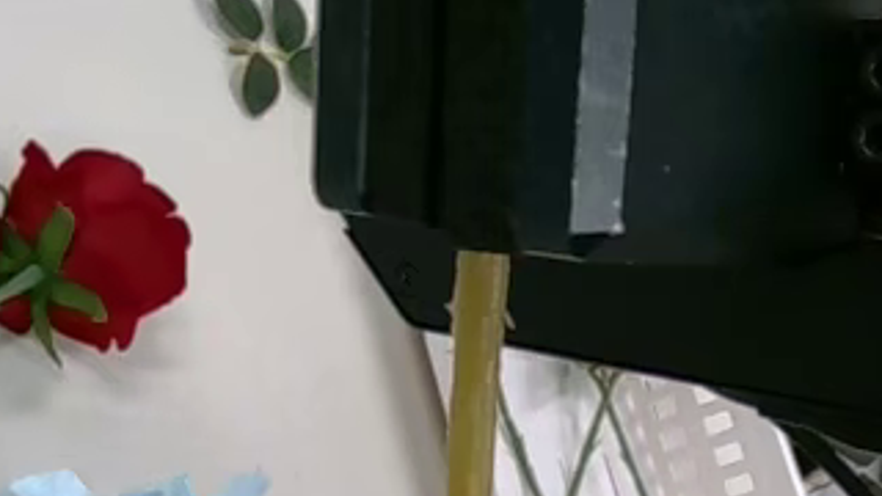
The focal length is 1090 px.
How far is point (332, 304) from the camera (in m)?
0.656
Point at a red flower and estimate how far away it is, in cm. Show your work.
Pixel: (128, 243)
Edge pixels: (51, 325), (117, 158)
Apparent size = √((117 - 51)² + (325 - 158)²) = 180 px
True size ≈ 8.0 cm
Distance = focal length · true size / apparent size = 1090 · 8.0 / 180 = 48.4 cm
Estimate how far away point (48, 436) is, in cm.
48.0
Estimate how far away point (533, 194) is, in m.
0.073
